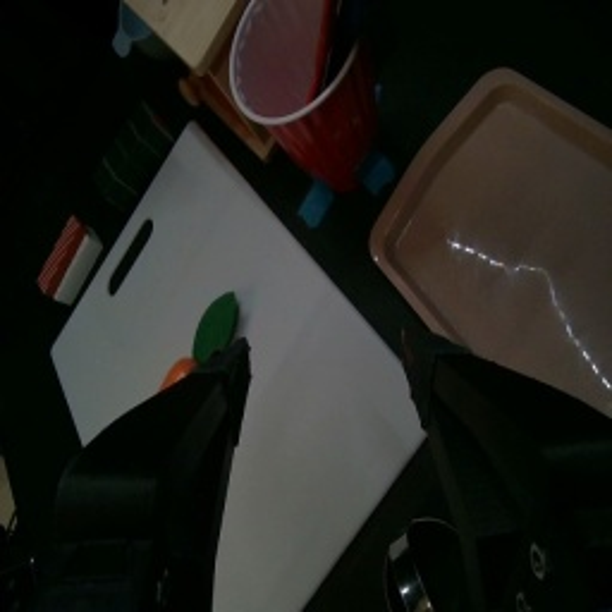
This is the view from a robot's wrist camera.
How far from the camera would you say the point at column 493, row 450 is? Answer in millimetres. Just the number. 88
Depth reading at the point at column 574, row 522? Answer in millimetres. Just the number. 70
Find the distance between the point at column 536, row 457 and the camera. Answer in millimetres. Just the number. 73
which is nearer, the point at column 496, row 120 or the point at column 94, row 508 point at column 94, row 508
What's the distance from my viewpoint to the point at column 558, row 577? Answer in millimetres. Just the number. 69
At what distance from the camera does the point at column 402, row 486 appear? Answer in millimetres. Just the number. 259
